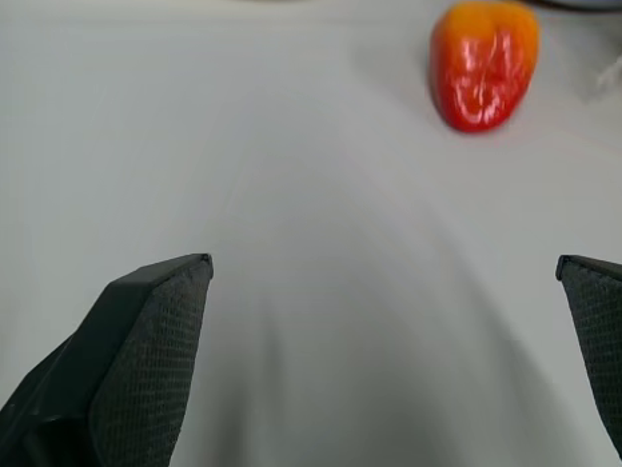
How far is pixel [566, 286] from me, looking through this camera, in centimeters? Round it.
The depth of pixel [566, 286] is 10 cm.
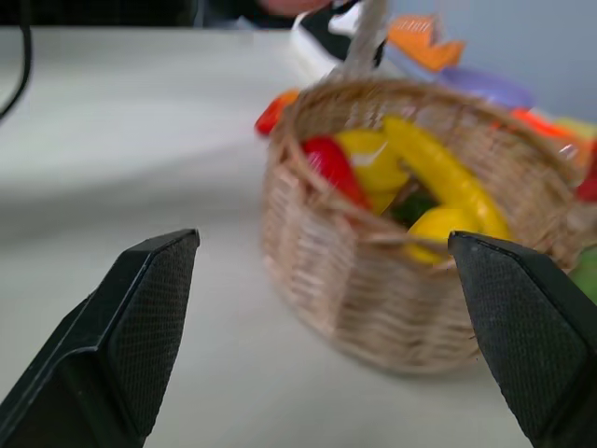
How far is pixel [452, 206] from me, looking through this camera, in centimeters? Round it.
The depth of pixel [452, 206] is 26 cm.
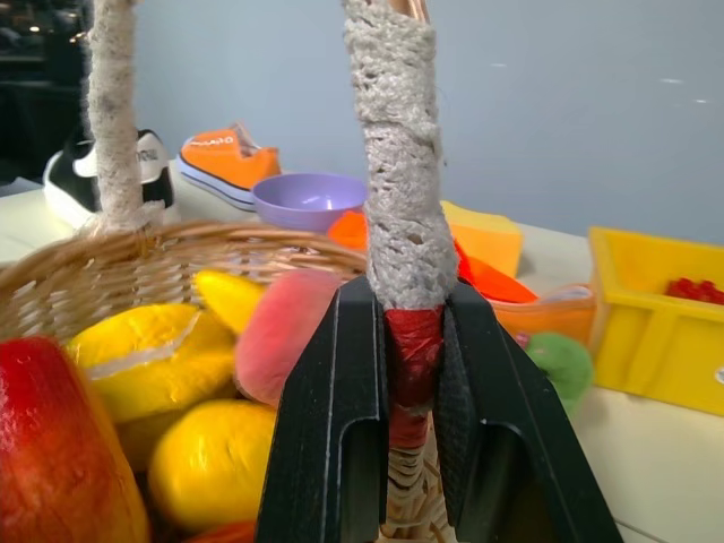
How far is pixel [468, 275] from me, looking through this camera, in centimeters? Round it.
The depth of pixel [468, 275] is 35 cm.
